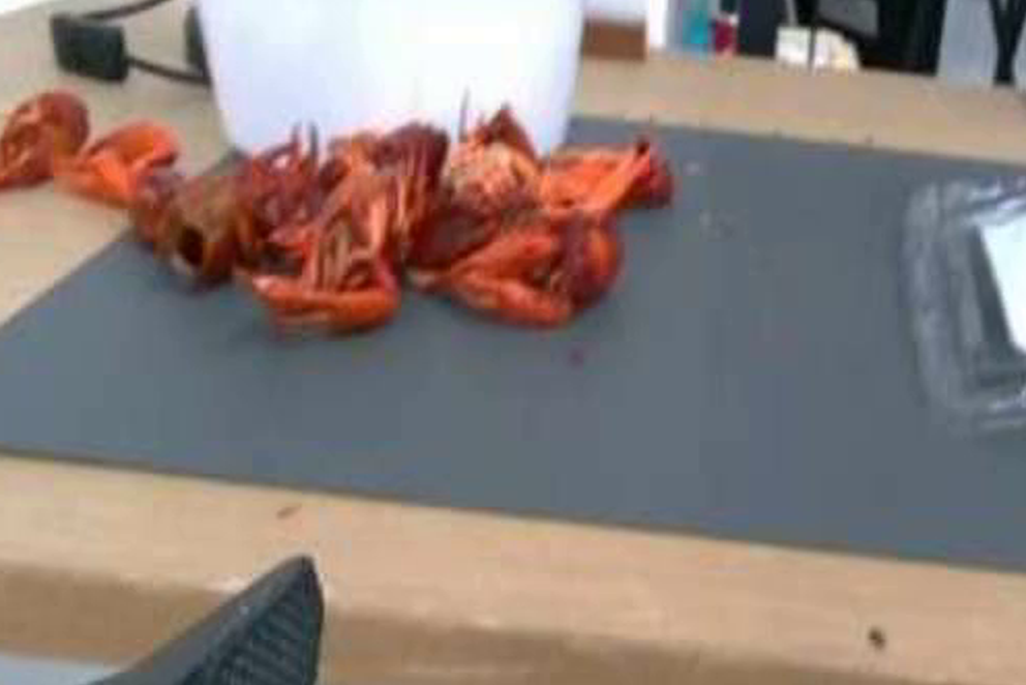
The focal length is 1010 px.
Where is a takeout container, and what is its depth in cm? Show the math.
Position in the image: (350, 19)
Endpoints: (201, 18), (582, 18)
Apparent span = 582 - 201 = 381 px
True span ≈ 19.5 cm
Distance = focal length · true span / apparent span = 1010 · 19.5 / 381 = 51.7 cm
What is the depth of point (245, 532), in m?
0.28
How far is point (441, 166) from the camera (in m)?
0.46
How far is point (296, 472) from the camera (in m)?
0.30
